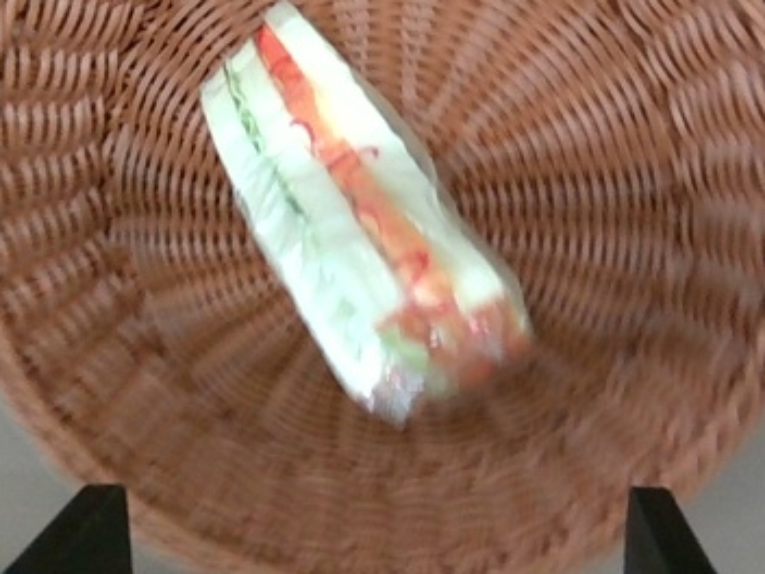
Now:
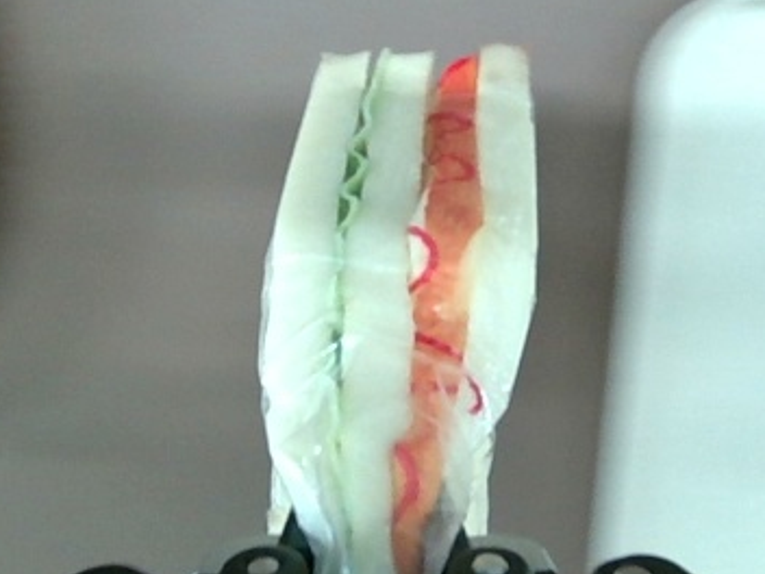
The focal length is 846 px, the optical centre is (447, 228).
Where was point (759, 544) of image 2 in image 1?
out of view
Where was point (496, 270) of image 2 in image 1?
moved
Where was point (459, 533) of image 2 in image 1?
on the gripper
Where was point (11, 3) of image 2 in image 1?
out of view
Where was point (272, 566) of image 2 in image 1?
on the gripper
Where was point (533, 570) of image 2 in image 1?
on the gripper
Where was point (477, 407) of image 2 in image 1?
moved
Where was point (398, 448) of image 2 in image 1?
moved
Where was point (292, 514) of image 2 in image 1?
on the gripper
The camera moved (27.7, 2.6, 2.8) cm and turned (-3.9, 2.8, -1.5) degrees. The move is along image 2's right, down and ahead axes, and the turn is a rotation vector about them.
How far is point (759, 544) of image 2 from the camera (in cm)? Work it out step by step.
Match in image 1: out of view, so can't triangulate
Estimated depth: about 35.7 cm
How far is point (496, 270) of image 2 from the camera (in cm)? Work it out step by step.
Match in image 1: it moved, so can't triangulate
Estimated depth: about 13.2 cm
